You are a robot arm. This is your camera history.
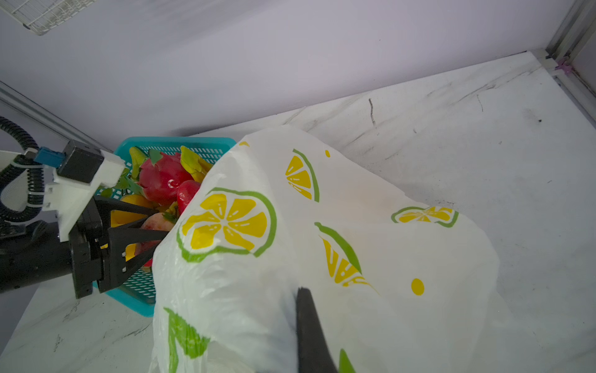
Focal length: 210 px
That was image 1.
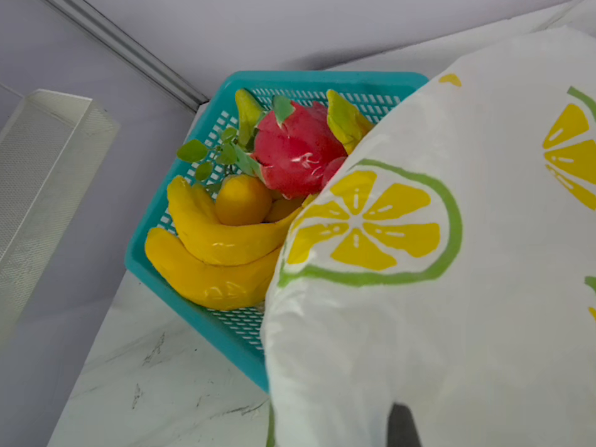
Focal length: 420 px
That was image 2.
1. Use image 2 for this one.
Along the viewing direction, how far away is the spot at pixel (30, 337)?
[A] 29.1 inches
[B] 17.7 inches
[A]
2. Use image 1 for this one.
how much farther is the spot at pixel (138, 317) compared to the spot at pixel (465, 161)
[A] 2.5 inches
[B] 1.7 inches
[A]
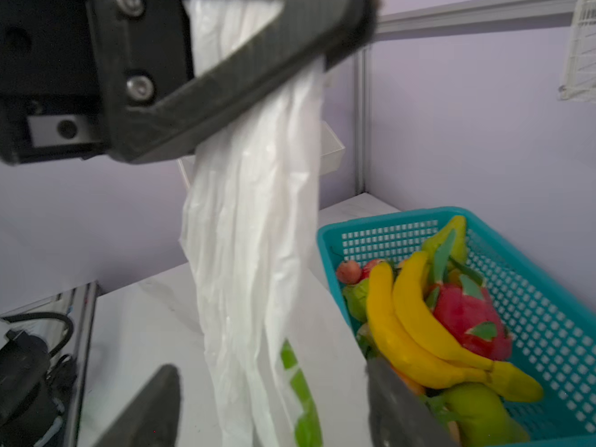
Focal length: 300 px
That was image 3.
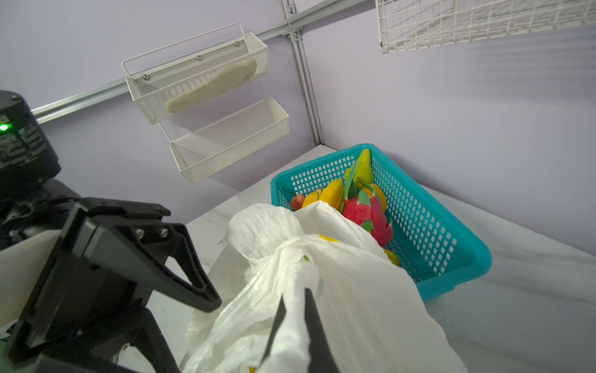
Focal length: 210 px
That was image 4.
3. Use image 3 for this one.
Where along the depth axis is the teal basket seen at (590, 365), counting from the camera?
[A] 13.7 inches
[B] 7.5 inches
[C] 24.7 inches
[A]
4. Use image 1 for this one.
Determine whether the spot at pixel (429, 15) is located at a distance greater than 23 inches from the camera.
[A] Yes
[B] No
[B]
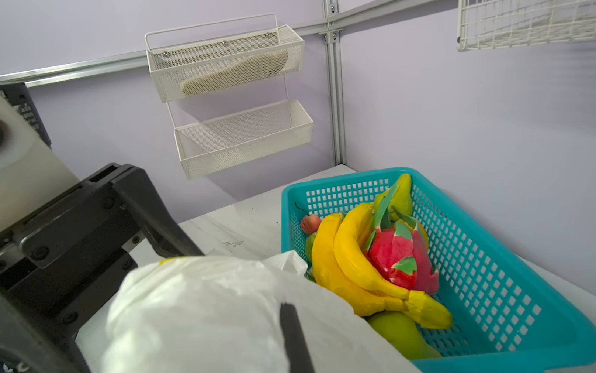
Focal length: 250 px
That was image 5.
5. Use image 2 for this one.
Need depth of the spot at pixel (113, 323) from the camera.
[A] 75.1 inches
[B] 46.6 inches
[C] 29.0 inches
[C]
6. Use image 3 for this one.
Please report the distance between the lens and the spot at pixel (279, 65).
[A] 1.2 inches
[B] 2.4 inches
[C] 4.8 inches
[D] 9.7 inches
[B]
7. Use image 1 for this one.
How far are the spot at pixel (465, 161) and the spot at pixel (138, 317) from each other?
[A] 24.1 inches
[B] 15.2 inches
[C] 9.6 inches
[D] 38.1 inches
[A]
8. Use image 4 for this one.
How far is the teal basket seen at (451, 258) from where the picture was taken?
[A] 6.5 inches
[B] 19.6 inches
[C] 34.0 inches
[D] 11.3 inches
[D]
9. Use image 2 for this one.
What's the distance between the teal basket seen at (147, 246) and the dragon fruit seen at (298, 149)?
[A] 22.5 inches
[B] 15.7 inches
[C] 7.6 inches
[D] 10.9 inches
[C]
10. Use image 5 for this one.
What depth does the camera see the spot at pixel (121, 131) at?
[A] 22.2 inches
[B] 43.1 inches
[A]
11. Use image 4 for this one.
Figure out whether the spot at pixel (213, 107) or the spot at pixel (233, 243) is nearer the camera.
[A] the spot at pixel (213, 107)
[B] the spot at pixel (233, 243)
[B]
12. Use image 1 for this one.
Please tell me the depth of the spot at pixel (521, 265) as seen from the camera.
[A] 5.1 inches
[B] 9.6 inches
[B]
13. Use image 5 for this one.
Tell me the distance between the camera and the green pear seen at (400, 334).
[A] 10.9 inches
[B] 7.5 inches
[A]
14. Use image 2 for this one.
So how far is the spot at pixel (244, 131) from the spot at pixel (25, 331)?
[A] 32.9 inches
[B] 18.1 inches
[B]
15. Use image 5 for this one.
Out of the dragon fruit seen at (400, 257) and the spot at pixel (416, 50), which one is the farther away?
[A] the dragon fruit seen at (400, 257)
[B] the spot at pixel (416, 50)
[B]
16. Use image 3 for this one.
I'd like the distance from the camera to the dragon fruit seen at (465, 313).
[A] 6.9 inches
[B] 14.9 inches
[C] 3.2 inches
[B]
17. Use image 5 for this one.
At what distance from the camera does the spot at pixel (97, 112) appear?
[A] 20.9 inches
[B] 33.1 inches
[A]
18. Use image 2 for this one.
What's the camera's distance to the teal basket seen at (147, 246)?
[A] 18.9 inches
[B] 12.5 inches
[A]
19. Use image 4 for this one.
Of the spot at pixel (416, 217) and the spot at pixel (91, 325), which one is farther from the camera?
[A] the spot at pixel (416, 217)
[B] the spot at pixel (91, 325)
[A]
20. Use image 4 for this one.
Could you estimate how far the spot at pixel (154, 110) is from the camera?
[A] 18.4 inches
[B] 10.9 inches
[A]
